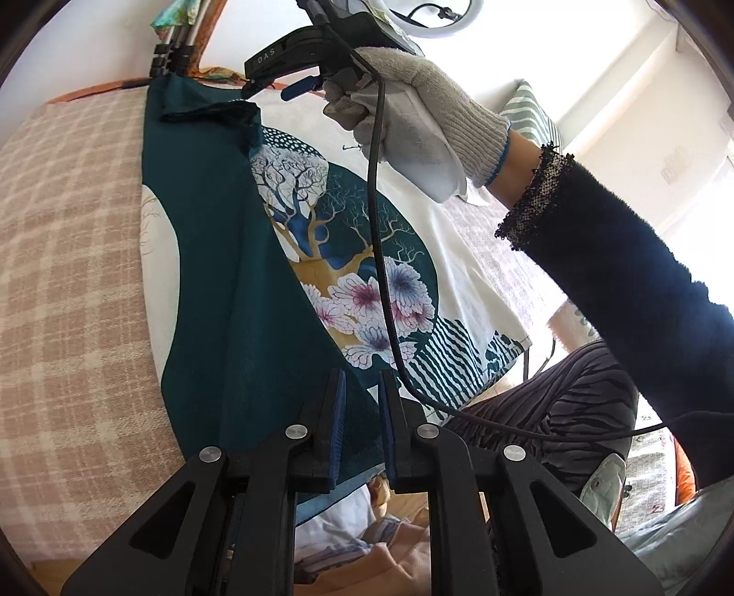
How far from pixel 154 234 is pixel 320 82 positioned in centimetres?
22.3

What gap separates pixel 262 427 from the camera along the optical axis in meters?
0.131

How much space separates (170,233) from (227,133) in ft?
0.542

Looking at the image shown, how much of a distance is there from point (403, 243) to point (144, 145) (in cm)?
29.0

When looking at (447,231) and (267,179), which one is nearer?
(267,179)

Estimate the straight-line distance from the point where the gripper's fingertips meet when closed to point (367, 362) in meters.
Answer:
0.053

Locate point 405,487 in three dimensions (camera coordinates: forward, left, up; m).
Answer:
(0.065, -0.012, -0.050)

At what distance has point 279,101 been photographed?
1.189 feet

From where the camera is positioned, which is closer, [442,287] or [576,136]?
[442,287]

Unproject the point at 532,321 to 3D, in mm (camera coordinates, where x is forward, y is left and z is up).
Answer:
(364, -253, -26)

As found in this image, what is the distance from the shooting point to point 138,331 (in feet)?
0.403

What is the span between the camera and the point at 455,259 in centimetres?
32.6

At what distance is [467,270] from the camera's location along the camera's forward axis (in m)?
0.325

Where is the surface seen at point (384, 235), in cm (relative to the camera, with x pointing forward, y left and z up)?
(27.4, -2.2, 6.8)

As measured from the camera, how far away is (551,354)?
1160 millimetres

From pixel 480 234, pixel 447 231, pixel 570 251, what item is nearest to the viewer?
pixel 570 251

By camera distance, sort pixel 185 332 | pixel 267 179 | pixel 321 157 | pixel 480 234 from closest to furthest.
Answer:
pixel 185 332
pixel 267 179
pixel 321 157
pixel 480 234

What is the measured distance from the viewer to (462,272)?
0.318 meters

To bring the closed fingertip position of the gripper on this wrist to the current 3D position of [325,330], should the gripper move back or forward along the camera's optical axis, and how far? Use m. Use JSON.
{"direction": "forward", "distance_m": 0.049}

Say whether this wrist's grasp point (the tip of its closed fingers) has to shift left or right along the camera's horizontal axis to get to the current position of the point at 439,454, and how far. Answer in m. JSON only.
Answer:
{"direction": "right", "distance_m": 0.021}

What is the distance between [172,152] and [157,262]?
13.5 cm

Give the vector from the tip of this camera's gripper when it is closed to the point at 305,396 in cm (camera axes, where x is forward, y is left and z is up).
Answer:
(2.0, 3.1, -1.7)

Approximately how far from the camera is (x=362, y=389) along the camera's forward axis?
0.169 m

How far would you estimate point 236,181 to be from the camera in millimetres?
213

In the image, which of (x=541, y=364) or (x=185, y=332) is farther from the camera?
(x=541, y=364)

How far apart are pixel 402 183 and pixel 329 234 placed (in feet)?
0.619

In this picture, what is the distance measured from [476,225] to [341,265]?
0.316 meters
